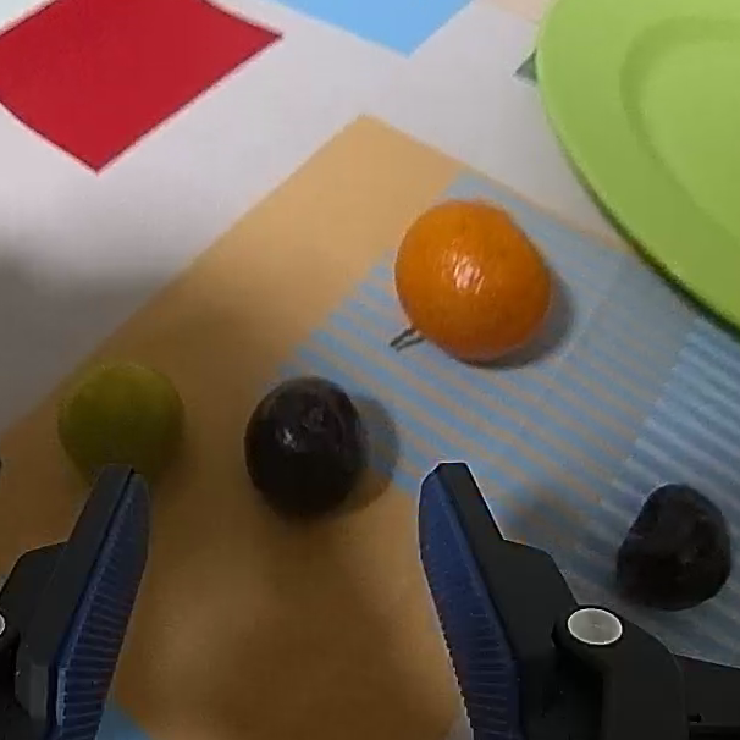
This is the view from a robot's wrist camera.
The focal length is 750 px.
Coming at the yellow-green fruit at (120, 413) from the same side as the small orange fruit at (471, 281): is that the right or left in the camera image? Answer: right
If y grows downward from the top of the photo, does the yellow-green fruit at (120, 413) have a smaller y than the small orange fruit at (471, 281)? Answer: no
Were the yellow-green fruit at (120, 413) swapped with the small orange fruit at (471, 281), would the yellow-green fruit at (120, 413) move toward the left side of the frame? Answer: no
